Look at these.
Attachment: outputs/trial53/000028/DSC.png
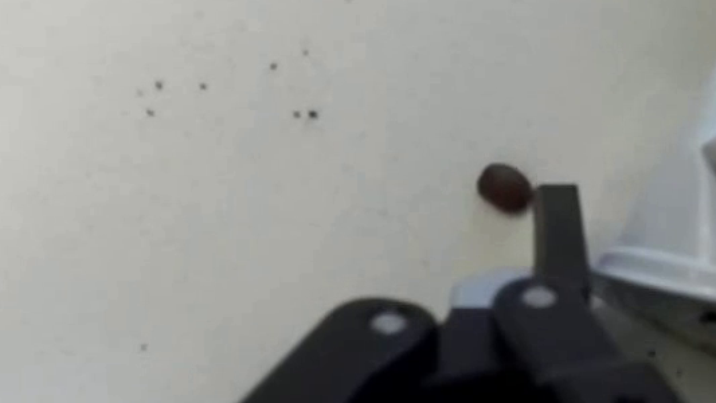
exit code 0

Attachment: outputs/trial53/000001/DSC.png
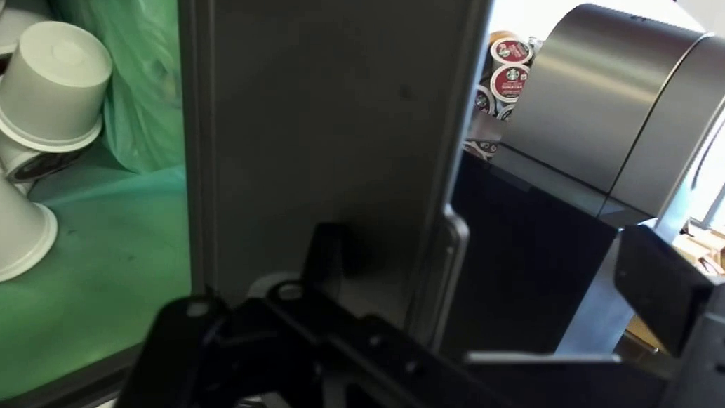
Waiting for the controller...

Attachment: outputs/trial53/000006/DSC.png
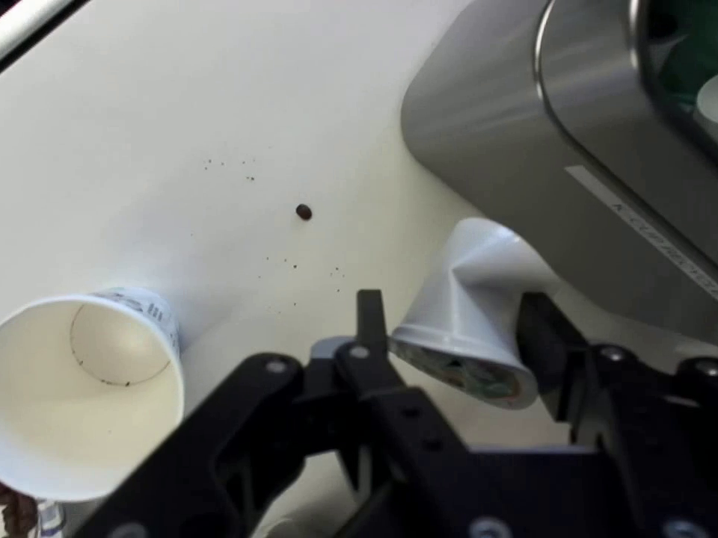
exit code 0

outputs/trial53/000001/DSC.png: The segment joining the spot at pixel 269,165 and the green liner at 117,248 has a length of 13.6 cm.
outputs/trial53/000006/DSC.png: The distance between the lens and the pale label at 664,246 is 23.0 cm.
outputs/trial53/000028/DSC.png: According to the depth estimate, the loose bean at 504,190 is 17.9 cm from the camera.
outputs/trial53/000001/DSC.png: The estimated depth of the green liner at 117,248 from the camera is 26.6 cm.
